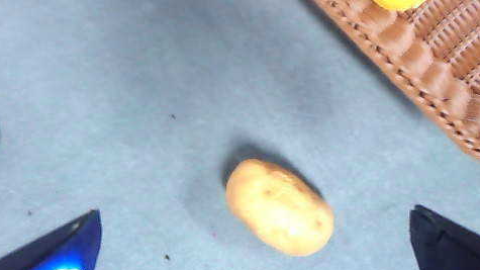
To be in line with the brown woven wicker basket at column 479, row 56, the fingertips should slide 7.1 inches to the right.
In this image, the depth of the brown woven wicker basket is roughly 14.8 inches.
The distance separating the big tan-brown potato from the fingertips is 8.3 inches.
